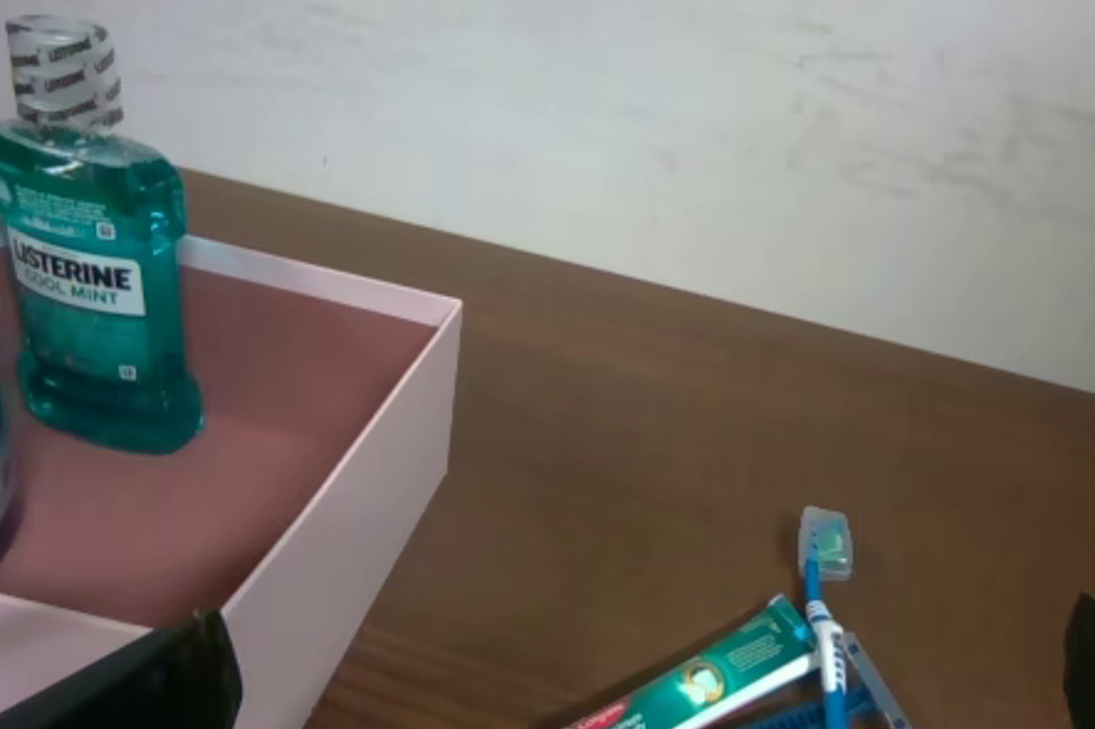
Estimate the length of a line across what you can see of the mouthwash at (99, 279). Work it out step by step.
Real size ≈ 17.5 cm
Edges: (48, 17), (133, 449)
Size in pixels = √((133 − 48)² + (449 − 17)²) = 440 px
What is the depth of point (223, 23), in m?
0.606
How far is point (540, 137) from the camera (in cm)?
60.4
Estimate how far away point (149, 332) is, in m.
0.329
